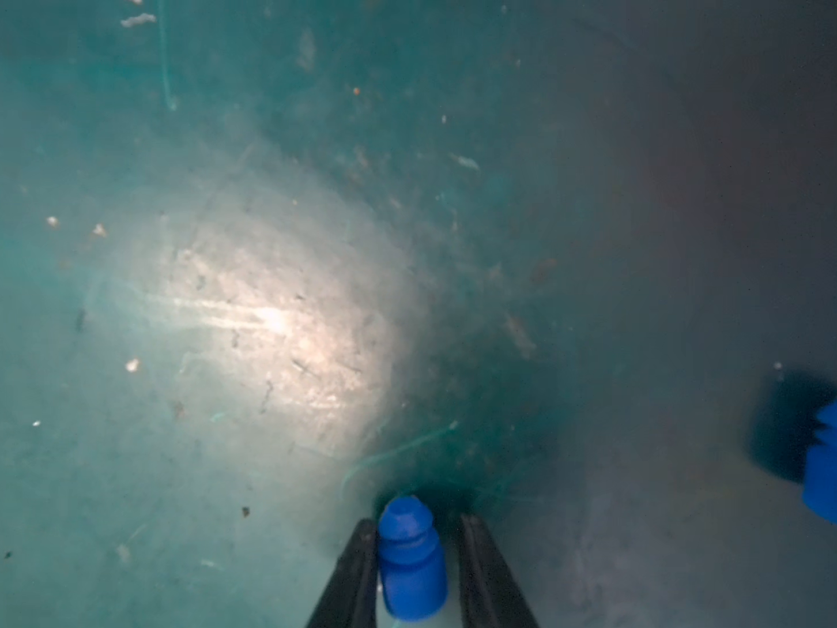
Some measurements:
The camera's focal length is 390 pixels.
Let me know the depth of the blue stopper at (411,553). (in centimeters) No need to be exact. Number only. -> 9
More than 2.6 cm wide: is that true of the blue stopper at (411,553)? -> No
